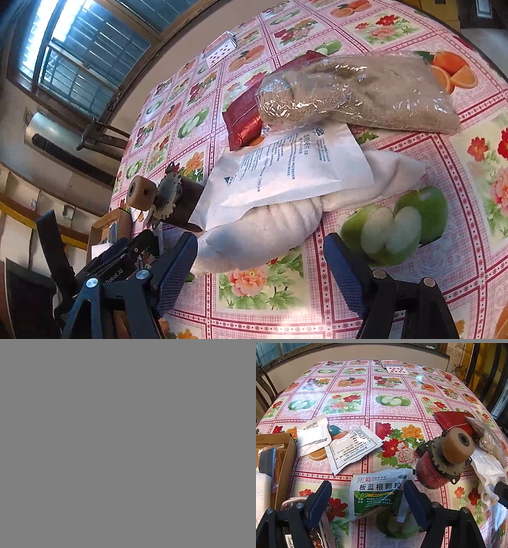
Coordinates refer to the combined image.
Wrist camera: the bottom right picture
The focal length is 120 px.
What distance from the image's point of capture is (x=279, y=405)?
0.23 m

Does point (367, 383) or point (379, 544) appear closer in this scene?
point (379, 544)

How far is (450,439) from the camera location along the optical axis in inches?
3.73

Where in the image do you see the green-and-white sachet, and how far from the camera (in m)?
[377,493], 0.126 m

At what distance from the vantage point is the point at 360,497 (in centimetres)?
12.6

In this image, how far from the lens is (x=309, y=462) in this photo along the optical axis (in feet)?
0.52

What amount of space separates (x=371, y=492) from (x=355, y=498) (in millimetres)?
21

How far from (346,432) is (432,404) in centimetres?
23.5

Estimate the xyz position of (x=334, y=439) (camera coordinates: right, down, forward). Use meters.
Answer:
(-0.083, -0.012, 0.190)

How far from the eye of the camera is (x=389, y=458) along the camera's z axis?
0.18 m

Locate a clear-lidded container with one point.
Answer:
(313,534)

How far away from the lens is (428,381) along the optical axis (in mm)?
387

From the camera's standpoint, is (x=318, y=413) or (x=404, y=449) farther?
(x=318, y=413)

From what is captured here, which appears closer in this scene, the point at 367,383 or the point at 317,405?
the point at 317,405

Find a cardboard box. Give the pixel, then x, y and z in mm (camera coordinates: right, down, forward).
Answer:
(285,459), at (-137, 19, 122)

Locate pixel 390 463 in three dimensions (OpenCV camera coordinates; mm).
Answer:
(14, 27, 173)

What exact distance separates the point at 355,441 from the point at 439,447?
12.3 cm

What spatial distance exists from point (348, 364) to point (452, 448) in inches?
22.84

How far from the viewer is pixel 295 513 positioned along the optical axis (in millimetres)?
53

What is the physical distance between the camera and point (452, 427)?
209 mm
